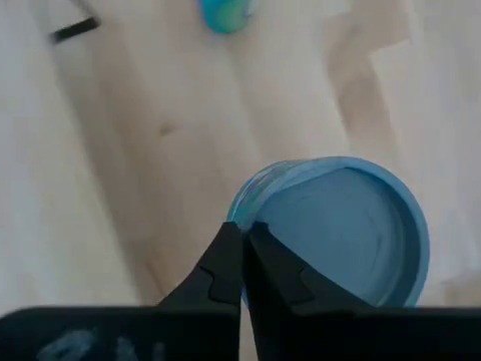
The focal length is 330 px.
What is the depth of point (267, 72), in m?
0.342
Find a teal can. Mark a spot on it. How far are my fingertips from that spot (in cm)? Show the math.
Where the fingertips would meet: pixel (245, 234), depth ≈ 10.9 cm
Teal can: pixel (233, 21), depth ≈ 33.7 cm
Forward = object depth - fingertip depth = 33.7 - 10.9 = 22.8 cm
Right of the fingertips ≈ 1.0 cm
Down from the fingertips ≈ -18.2 cm
Distance = sqrt(forward^2 + right^2 + down^2) = sqrt(22.8^2 + 1.0^2 + (-18.2)^2) = 29.2 cm
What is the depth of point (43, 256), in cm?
21.7
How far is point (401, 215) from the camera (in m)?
0.123
